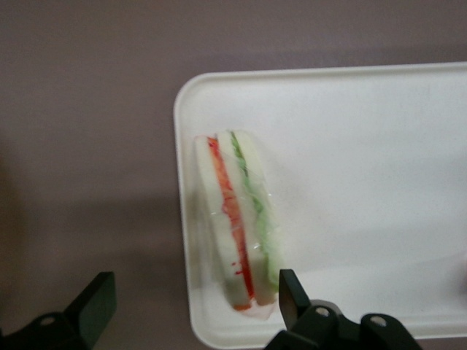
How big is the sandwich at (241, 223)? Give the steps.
True size ≈ 13.6 cm
Edge pixels: (221, 131), (260, 304)
Size in pixels = √((260 − 221)² + (304 − 131)²) = 177 px
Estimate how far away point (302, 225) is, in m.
0.278
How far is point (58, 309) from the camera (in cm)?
29.1
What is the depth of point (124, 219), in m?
0.277
